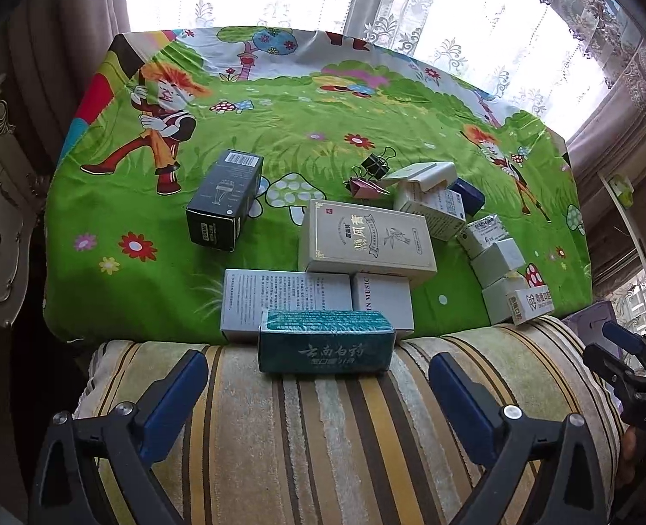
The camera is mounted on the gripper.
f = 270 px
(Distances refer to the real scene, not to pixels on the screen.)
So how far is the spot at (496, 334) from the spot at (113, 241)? approx. 332 millimetres
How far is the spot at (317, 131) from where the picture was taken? approx. 327 millimetres
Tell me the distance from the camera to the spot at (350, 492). approx. 87 millimetres
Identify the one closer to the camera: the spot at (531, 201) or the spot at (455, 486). the spot at (455, 486)
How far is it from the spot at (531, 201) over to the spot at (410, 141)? approx. 278 millimetres
